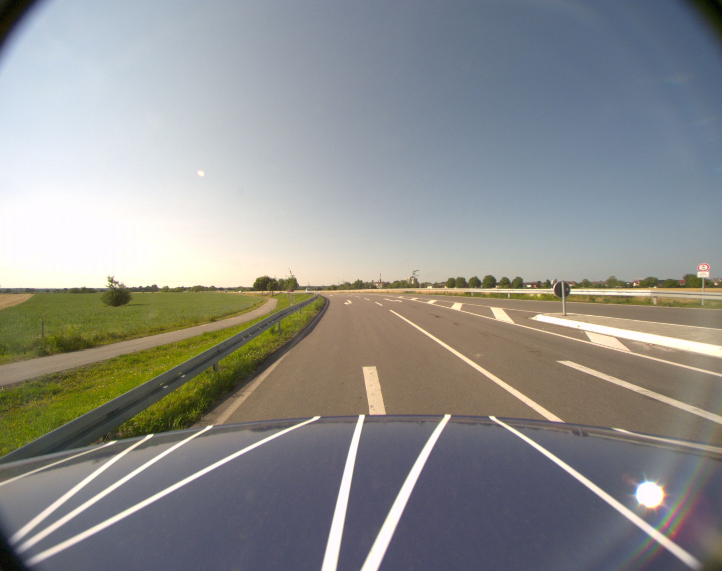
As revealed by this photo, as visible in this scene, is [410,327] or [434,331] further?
[410,327]

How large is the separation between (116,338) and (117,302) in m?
55.5

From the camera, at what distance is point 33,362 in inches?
356

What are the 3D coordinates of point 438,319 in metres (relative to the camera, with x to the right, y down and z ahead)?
(3.28, 1.35, 10.98)

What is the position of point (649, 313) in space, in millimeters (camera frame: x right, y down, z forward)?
(12057, 1048, 10637)

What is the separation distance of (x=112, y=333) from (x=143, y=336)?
1.66 metres

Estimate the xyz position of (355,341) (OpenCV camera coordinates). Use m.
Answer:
(-0.21, 1.57, 7.55)

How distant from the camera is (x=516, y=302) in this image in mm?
17551

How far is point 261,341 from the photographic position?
25.2 feet

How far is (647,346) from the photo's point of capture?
576cm

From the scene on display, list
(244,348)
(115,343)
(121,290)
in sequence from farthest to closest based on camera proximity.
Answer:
(121,290) → (115,343) → (244,348)

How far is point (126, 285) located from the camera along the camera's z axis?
5619 centimetres

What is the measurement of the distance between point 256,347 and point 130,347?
29.7 ft

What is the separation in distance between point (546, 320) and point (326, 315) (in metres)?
9.92

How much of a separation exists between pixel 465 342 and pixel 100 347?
50.7ft

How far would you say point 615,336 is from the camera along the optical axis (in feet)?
21.5

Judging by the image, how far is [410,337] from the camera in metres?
7.78

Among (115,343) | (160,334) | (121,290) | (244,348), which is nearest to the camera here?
(244,348)

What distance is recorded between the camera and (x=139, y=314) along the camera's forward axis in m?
29.8

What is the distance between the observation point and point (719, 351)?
4914 mm

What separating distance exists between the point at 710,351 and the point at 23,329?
31587 millimetres

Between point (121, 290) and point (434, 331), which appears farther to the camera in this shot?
point (121, 290)

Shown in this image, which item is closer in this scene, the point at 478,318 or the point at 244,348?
the point at 244,348
